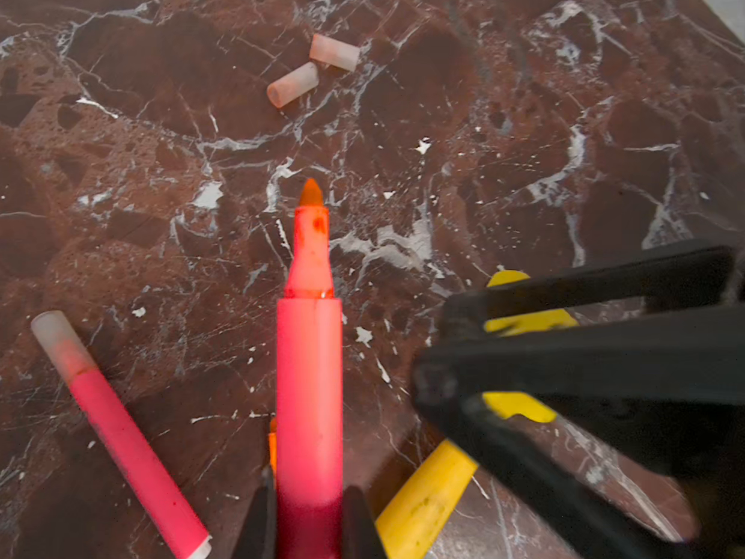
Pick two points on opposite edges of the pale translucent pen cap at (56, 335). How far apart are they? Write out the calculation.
Real span ≈ 3.5 cm
Opposite edges: (42, 313), (80, 373)
Span in pixels = sqrt((80 - 42)^2 + (373 - 313)^2) = 71 px
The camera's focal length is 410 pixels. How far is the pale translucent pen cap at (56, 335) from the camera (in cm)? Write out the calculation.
Depth = focal length * real span / span in pixels = 410 * 3.5 / 71 = 20.2 cm
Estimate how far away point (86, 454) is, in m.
0.20
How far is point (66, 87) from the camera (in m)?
0.26
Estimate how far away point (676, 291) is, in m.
0.12
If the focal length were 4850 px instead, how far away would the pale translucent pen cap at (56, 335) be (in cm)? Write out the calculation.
Depth = focal length * real span / span in pixels = 4850 * 3.5 / 71 = 239.1 cm
